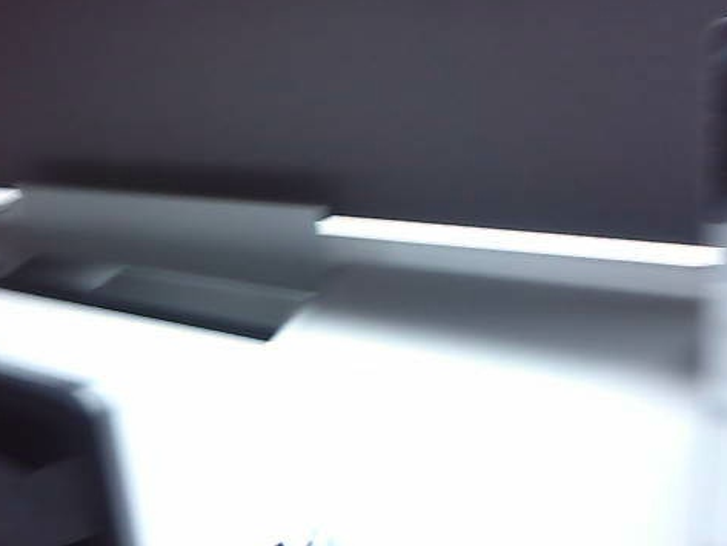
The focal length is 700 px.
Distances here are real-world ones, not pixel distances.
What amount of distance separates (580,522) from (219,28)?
0.420m

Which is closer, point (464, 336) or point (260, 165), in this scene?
point (464, 336)

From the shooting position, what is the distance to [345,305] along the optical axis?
0.514 meters

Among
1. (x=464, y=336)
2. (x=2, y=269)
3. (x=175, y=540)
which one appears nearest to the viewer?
(x=175, y=540)

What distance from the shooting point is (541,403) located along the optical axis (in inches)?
15.38

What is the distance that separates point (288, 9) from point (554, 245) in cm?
25.3

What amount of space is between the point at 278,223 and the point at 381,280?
0.098m

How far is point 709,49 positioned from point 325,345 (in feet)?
0.945

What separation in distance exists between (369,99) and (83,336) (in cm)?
29.1

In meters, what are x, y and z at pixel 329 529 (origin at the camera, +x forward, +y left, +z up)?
(0.349, 0.017, -0.128)

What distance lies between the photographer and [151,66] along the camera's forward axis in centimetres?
58.5

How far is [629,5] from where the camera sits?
1.241 ft

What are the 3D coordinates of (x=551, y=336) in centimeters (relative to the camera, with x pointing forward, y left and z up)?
(43.8, -11.7, -3.9)

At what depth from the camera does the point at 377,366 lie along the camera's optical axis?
17.65 inches

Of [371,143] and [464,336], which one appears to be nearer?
[464,336]

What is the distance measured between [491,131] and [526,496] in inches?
9.26

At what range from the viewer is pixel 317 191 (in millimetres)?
573

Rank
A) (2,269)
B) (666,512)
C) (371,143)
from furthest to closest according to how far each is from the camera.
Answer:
(2,269), (371,143), (666,512)

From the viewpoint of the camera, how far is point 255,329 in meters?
0.510

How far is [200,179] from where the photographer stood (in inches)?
24.93

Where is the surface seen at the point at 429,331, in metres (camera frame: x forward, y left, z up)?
(0.468, -0.044, -0.039)

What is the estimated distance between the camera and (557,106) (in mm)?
430
